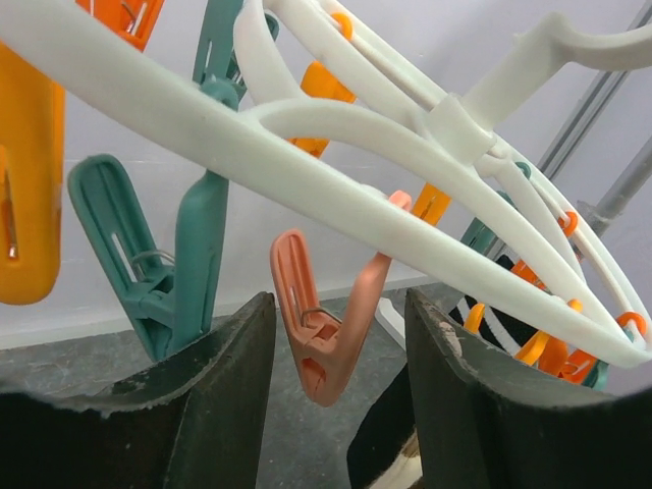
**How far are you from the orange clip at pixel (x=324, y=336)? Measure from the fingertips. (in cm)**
1.4 centimeters

